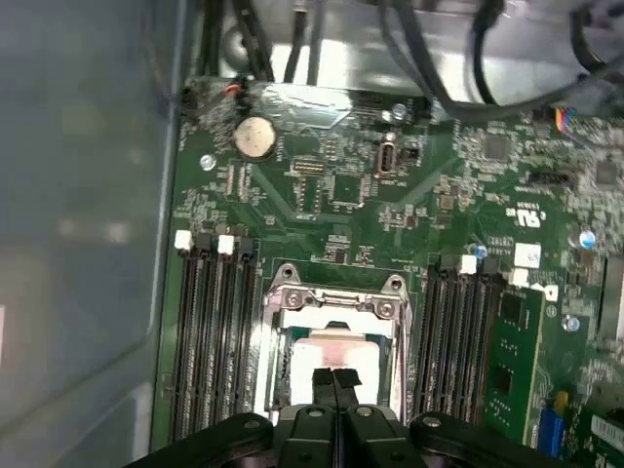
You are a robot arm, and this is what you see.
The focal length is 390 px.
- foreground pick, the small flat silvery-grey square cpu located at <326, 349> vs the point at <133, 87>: the point at <133, 87>
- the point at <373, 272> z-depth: 199 mm
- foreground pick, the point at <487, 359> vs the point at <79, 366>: the point at <79, 366>
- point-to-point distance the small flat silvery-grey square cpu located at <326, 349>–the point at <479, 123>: 137 mm
